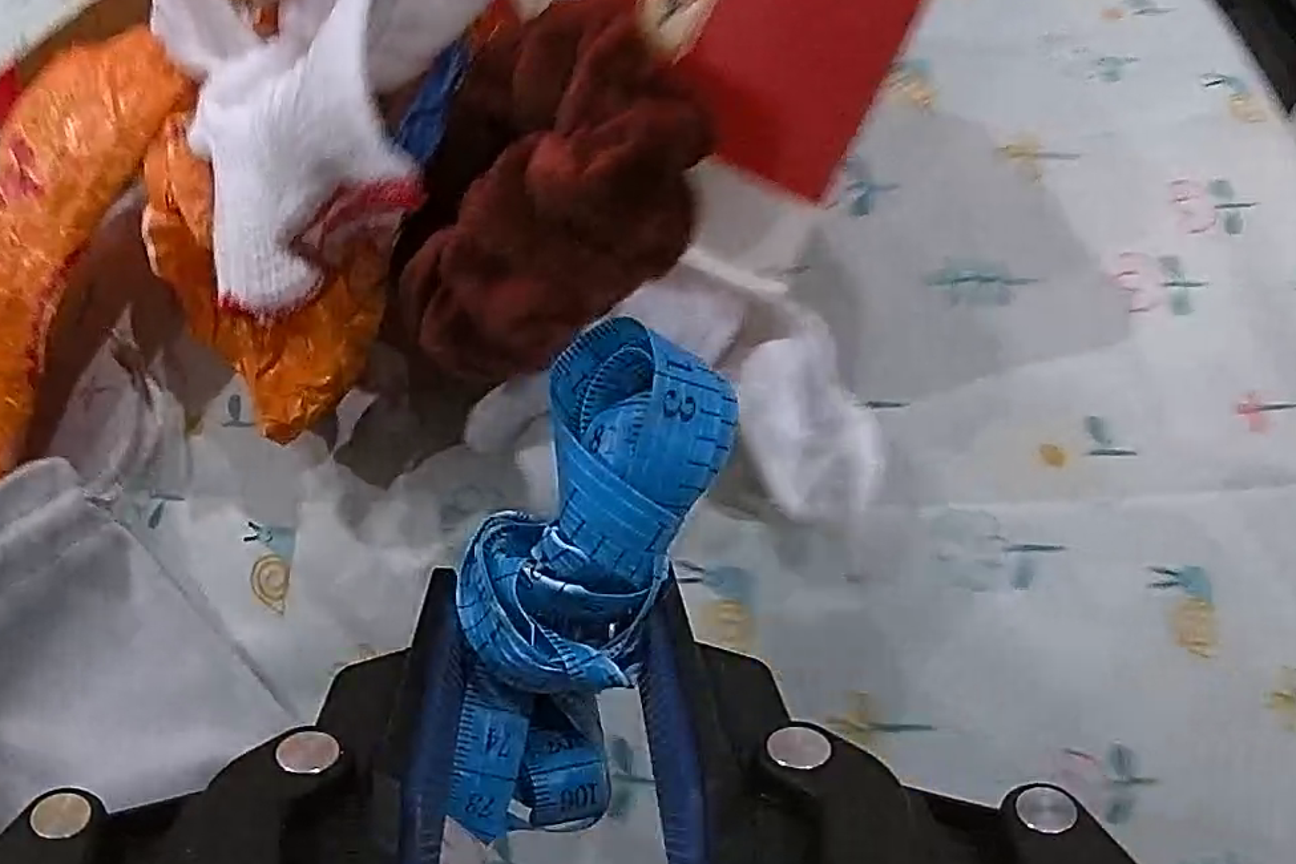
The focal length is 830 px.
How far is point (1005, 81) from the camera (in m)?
0.174
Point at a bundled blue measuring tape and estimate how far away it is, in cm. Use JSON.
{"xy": [604, 511], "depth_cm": 10.4}
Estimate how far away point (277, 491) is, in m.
0.180
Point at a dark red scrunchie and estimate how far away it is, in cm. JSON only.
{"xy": [550, 218], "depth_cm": 11.5}
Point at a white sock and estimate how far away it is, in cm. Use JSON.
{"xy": [311, 138], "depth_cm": 11.4}
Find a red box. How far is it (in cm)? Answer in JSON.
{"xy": [776, 19], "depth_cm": 12.2}
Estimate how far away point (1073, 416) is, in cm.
14.3
